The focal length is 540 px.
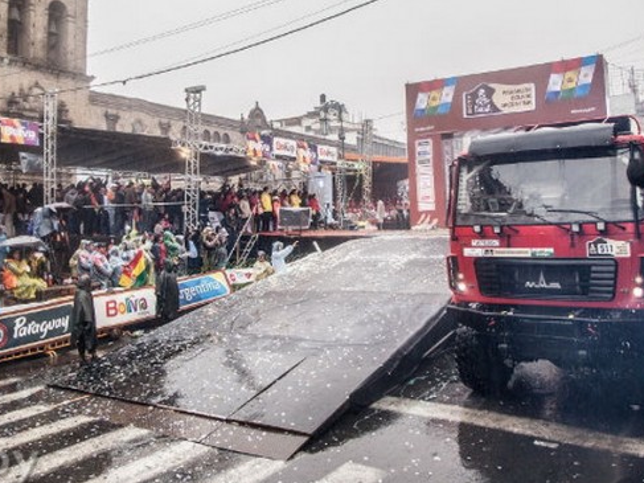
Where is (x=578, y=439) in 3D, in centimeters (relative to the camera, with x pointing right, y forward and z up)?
(278, 589, -215)

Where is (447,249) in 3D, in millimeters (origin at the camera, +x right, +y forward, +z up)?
(2910, 12527, -181)

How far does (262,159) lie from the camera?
925 inches

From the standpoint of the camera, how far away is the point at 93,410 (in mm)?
7395

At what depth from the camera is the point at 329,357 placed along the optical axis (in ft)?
25.8

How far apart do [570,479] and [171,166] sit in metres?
22.3

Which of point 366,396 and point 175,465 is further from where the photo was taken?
point 366,396

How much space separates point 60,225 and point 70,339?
6.76 m

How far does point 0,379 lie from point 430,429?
7.83 meters

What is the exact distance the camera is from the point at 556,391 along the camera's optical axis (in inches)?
294

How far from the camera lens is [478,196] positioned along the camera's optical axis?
7002 mm

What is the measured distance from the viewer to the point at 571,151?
6.47 m

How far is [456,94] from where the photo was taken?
811 inches

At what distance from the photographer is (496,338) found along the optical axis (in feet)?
21.7

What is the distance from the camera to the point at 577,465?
5.34 metres

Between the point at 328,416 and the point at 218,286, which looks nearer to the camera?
the point at 328,416

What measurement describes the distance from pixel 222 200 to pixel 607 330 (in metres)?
18.0

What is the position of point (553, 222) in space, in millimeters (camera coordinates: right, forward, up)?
(2712, 6358, 219)

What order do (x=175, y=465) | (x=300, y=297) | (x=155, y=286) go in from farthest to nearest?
(x=155, y=286) → (x=300, y=297) → (x=175, y=465)

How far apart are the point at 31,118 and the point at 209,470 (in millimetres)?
33068

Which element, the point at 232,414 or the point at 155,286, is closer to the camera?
the point at 232,414

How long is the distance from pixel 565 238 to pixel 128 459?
5511 millimetres

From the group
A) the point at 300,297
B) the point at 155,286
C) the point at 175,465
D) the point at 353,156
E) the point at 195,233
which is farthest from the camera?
the point at 353,156
